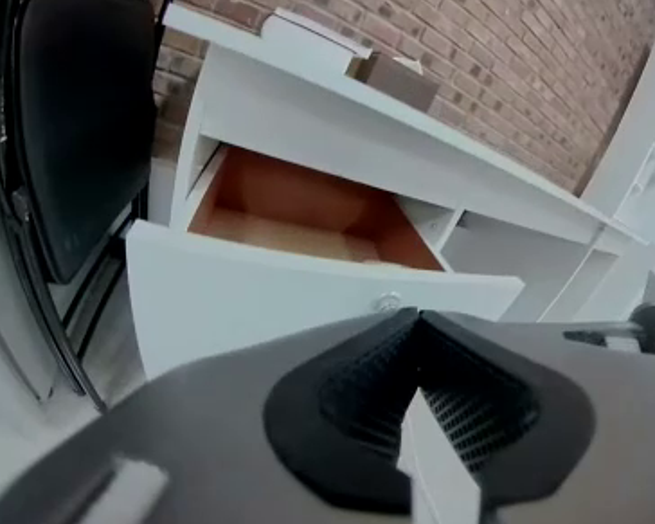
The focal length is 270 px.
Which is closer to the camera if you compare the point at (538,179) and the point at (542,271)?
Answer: The point at (538,179).
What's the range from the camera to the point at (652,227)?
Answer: 1290 millimetres.
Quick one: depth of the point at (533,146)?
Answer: 941 millimetres.
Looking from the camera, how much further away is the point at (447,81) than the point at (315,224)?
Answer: 214 millimetres.
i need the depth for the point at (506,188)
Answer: 321 millimetres.
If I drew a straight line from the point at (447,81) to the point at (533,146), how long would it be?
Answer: 630 millimetres.
